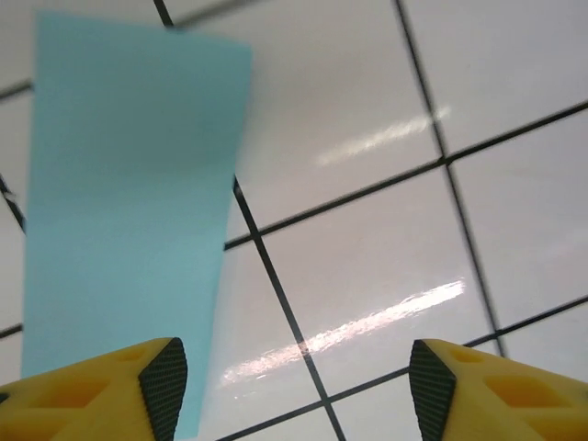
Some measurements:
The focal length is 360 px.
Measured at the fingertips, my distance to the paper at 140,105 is 5.2 in.
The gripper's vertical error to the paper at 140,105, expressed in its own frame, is 1.9 in up.
